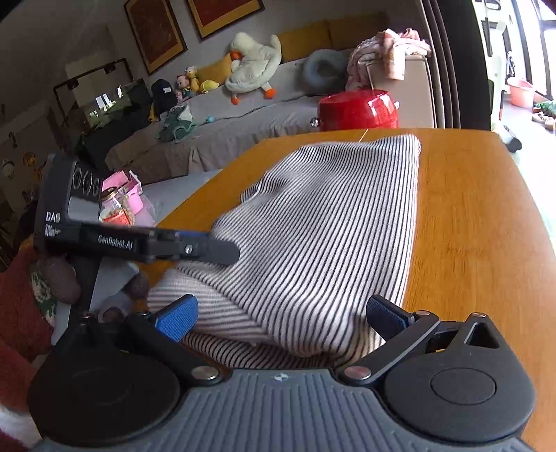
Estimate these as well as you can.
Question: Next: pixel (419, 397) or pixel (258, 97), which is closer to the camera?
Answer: Pixel (419, 397).

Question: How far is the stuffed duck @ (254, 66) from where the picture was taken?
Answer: 1.553 m.

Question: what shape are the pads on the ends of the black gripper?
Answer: they're round, like thick discs.

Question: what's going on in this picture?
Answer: a black gripper is reaching toward a folded striped garment on a wooden table, with a grey couch or bed holding plush toys in the background.

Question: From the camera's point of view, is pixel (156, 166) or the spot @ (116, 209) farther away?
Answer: Pixel (156, 166).

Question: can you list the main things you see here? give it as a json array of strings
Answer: ["striped garment", "wooden table", "black gripper", "shiny red item", "white plush duck", "grey couch or bed", "pink cloth", "framed pictures"]

